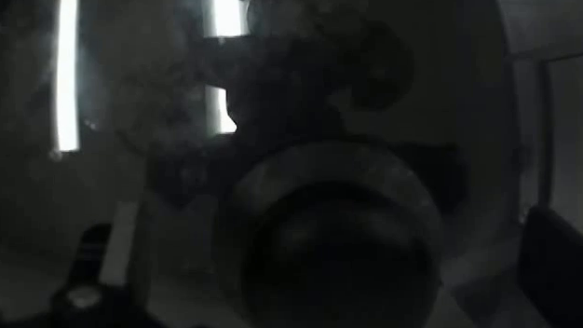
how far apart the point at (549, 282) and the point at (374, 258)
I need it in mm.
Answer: That's roughly 38 mm.
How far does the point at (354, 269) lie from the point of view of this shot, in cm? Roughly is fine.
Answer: Estimated at 16 cm.
